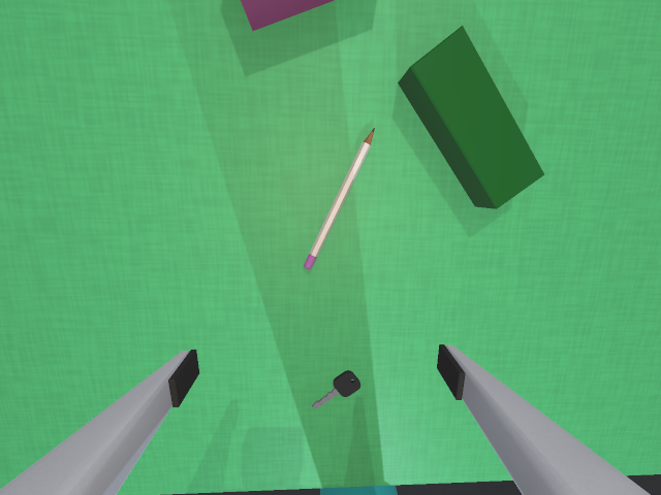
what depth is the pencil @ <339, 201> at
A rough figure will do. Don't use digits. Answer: Two hundred twenty-four millimetres.
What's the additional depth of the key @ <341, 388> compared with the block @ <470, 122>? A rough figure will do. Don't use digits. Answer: Sixty-nine millimetres.
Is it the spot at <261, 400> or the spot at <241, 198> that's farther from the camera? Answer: The spot at <261, 400>.
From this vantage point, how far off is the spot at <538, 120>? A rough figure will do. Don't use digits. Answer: Two hundred twenty-five millimetres.
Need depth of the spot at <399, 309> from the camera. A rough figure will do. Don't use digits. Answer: Two hundred fifty-two millimetres.
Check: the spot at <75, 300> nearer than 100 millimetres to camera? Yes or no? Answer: No.
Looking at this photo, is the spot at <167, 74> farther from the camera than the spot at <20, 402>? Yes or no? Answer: No.
